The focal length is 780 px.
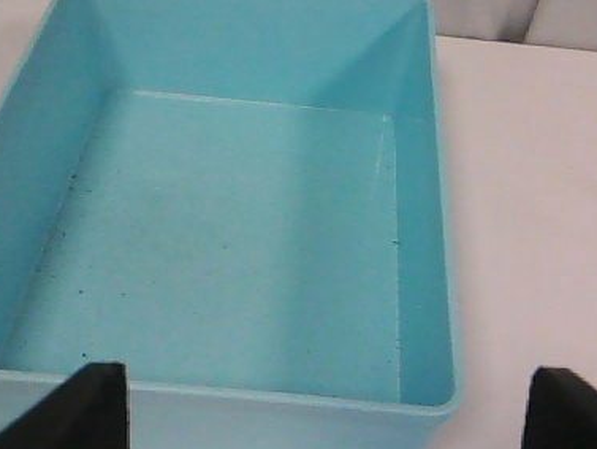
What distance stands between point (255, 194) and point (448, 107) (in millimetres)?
177

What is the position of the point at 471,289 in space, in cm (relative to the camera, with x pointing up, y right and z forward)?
(-4.0, 10.8, 48.1)

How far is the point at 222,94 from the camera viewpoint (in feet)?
1.898

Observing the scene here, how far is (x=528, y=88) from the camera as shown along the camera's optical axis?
24.34 inches

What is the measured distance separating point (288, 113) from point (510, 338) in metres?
0.232

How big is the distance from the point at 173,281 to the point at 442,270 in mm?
171

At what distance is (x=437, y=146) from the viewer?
0.422 m

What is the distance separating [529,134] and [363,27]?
155 millimetres

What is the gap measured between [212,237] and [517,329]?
19.5cm

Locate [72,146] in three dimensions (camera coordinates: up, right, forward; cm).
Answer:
(5.1, -14.8, 51.7)

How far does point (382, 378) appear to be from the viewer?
1.425ft

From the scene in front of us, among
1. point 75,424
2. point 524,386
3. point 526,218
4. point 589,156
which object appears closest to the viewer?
point 75,424

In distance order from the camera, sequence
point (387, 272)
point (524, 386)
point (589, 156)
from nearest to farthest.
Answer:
point (524, 386), point (387, 272), point (589, 156)

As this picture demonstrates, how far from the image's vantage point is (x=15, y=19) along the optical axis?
0.646 metres

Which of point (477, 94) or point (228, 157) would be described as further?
point (477, 94)

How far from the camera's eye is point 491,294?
0.480m

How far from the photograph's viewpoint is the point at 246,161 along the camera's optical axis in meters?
0.541

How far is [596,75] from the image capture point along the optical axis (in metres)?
0.635

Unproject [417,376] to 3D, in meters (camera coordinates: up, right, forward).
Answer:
(-0.077, 0.060, 0.394)

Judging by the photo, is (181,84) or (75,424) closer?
(75,424)

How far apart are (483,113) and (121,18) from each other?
0.274 m

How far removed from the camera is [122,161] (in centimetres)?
53.1
